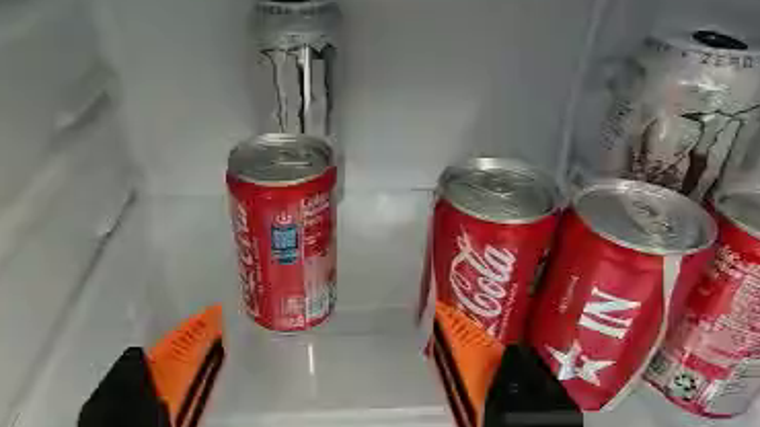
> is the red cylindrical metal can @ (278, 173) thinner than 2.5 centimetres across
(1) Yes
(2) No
(2)
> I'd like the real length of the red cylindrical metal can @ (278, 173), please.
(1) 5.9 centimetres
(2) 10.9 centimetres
(2)
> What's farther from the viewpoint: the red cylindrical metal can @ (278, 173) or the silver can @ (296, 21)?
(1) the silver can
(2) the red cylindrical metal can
(1)
